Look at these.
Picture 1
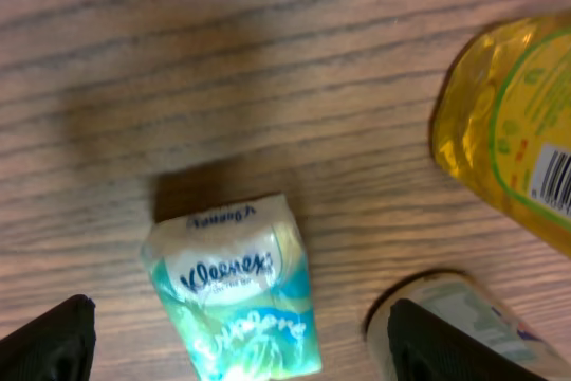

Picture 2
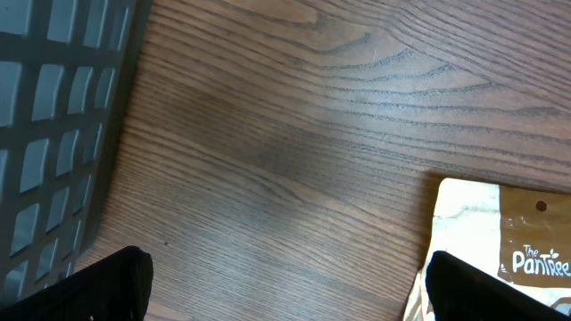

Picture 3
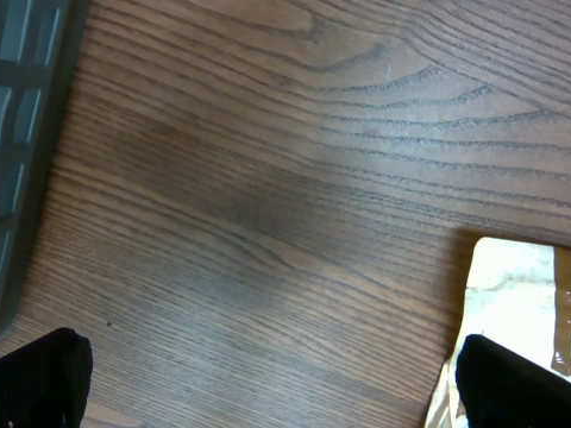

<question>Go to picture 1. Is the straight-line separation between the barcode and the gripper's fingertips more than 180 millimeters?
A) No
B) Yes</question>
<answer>A</answer>
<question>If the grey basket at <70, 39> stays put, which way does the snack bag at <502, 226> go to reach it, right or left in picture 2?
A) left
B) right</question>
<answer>A</answer>
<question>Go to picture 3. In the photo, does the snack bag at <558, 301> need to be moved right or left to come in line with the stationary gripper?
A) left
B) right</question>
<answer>A</answer>
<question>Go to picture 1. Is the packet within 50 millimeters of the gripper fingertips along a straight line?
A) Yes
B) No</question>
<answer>A</answer>
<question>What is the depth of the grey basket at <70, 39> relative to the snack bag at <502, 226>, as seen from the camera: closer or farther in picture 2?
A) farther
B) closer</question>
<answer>B</answer>
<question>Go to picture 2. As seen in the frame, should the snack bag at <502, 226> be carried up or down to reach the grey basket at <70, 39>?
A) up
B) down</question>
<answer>A</answer>
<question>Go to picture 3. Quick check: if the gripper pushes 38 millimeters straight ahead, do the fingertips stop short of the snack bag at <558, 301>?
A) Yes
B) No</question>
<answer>A</answer>
